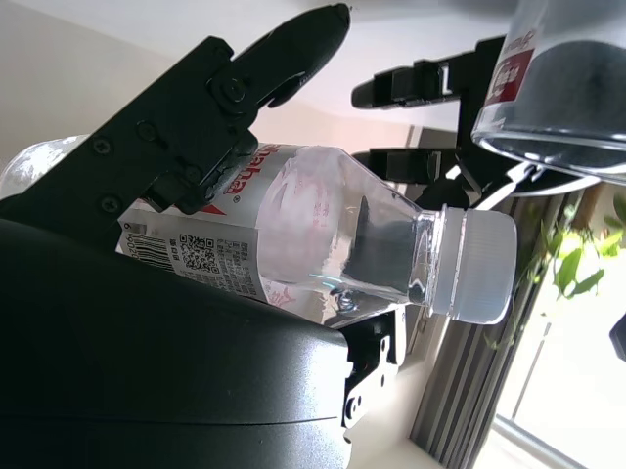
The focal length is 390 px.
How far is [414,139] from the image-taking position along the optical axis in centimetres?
110.4

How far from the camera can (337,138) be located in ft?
3.221

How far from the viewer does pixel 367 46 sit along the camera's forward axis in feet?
1.111

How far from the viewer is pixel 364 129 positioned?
40.11 inches

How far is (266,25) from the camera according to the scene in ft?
1.093

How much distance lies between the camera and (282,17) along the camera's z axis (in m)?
0.301

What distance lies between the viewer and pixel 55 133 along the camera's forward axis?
62.2 centimetres
